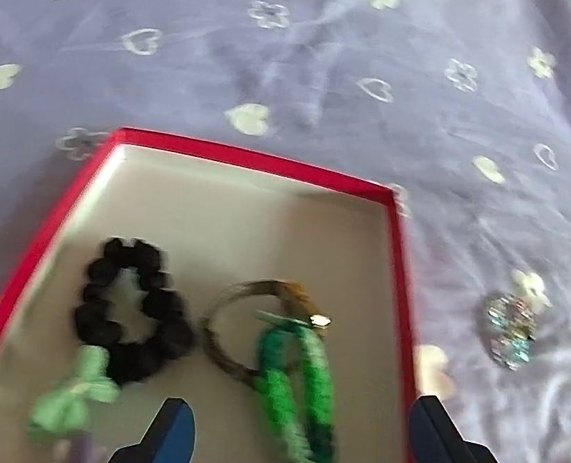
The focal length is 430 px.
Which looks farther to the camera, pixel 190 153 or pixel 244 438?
pixel 190 153

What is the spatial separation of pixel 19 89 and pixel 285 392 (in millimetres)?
345

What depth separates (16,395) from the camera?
17.2 cm

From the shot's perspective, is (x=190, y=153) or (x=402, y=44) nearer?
(x=190, y=153)

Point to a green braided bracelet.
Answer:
(317, 376)

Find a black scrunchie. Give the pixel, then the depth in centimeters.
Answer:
[130,308], 22.2 centimeters

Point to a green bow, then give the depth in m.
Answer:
(74,399), 0.156 m

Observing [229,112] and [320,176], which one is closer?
[320,176]

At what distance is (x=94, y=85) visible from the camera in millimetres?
348

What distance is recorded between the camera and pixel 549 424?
0.227 metres

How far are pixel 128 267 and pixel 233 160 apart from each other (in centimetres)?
12.0

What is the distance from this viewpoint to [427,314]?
27.3cm

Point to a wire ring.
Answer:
(225, 305)

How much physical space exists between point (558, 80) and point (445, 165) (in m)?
0.300

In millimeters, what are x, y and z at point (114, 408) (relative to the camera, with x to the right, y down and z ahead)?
(-83, 82, 182)

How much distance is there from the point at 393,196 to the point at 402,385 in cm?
14.9

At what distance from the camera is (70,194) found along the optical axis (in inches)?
9.59

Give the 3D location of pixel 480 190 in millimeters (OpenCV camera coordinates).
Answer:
(186, -45, 384)

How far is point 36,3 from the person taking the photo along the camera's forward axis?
0.383 m

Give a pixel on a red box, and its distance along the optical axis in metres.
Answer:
(253,155), 0.311 metres

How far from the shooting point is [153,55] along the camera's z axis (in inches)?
15.25

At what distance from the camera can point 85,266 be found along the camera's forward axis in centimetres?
23.8
